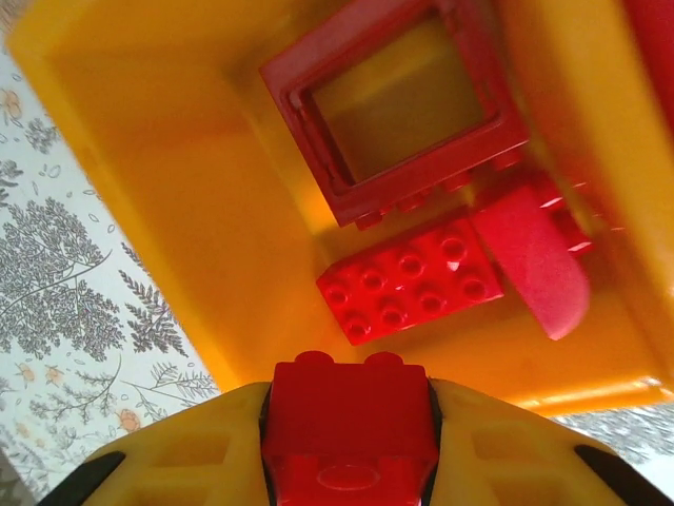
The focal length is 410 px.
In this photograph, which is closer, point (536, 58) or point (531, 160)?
point (536, 58)

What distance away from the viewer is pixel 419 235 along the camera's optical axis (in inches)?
5.67

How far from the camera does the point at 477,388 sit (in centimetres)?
13.9

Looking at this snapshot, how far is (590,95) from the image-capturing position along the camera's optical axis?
0.223ft

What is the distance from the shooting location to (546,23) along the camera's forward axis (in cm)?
6.9

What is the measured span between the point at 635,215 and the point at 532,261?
0.052 m

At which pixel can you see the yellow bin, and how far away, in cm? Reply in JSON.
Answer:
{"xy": [158, 190], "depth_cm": 11.5}

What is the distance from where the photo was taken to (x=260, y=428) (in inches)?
2.80

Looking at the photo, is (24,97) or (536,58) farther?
(24,97)

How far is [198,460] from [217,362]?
47 mm

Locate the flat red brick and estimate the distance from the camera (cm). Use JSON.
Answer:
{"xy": [411, 289], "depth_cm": 15.0}

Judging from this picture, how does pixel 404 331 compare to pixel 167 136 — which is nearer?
pixel 167 136

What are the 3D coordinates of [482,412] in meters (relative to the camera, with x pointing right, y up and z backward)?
(0.026, -0.029, -0.074)

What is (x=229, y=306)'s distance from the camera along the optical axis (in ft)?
0.395

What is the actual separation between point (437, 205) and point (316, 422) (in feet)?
0.331

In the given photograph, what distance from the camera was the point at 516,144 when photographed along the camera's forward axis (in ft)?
0.374

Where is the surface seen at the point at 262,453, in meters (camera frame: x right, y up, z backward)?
(-0.013, -0.034, -0.069)

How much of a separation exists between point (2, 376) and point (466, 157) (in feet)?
1.231

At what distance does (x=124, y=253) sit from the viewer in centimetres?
22.4
